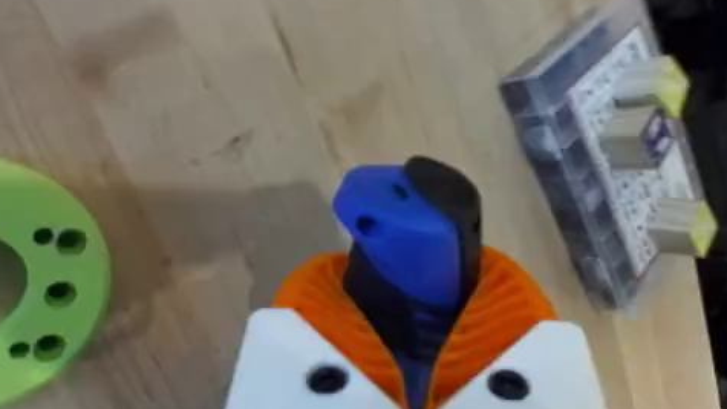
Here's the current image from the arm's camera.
Need depth of the blue screwdriver at pixel (400, 236) from the camera.
A) 15.9 centimetres
B) 5.5 centimetres
C) 9.4 centimetres
Answer: A
distance the blue screwdriver at pixel (400, 236) and the point at (28, 149)
A) 27.7 centimetres
B) 14.8 centimetres
C) 97.6 centimetres
D) 52.0 centimetres
Answer: B
Tell me if the point at (280, 380) is nearer to the camera than 6.8 centimetres.
A) Yes
B) No
Answer: B
Could you estimate how far the point at (147, 199) is from the camera?
A) 12.0 centimetres
B) 23.8 centimetres
Answer: B
depth check: the point at (28, 149) beyond the point at (637, 57)?
A) No
B) Yes
Answer: A
From the camera, how far is the point at (302, 129)?
A) 27.6 centimetres
B) 13.1 centimetres
C) 6.2 centimetres
Answer: A
Distance of the point at (637, 57) relative to the point at (78, 383)?
A) 19.8 centimetres
B) 37.2 centimetres
C) 10.5 centimetres
Answer: B
